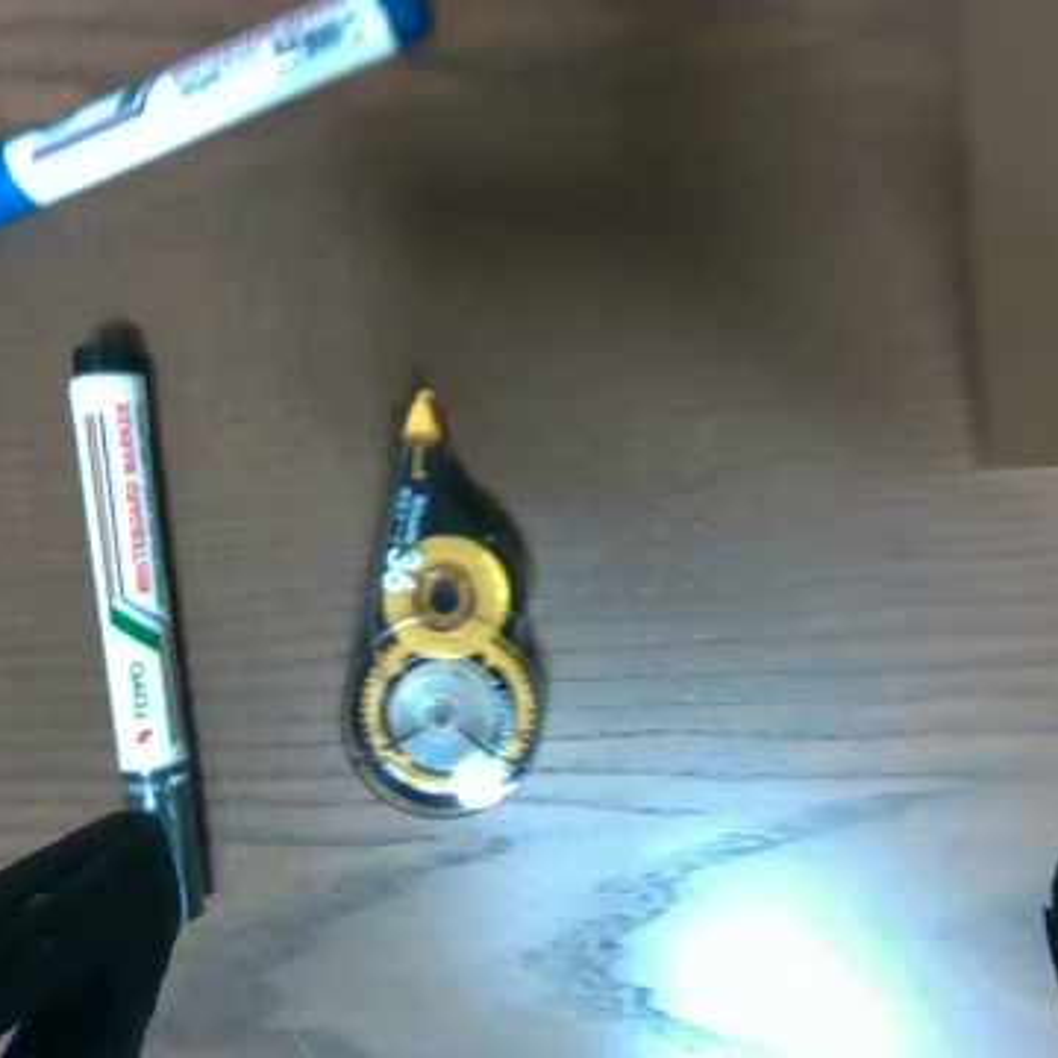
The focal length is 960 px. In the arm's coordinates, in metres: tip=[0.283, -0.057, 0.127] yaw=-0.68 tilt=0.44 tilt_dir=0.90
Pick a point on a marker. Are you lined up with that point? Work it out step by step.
Marker: pixel (139, 119)
Going straight down, the gripper lands at: (601, 662)
Offset right in the image ≈ -0.108 m
Offset up in the image ≈ 0.125 m
Image right, in the arm's axes = (cos(yaw), sin(yaw)) = (cos(-0.68), sin(-0.68)) = (0.778, -0.629)
Image up, in the arm's axes = (-sin(yaw), cos(yaw)) = (0.629, 0.778)
Move = offset right × image right + offset up × image up = -0.108 × (0.778, -0.629) + 0.125 × (0.629, 0.778) = (-0.005, 0.165) m
New position = tip + move = (0.283, -0.057) + (-0.005, 0.165) = (0.278, 0.108) m
Length of the move = √((-0.005)² + 0.165²) = 0.165 m
Lined up (within 0.02 m)? 0.165 ≥ 0.02, so no
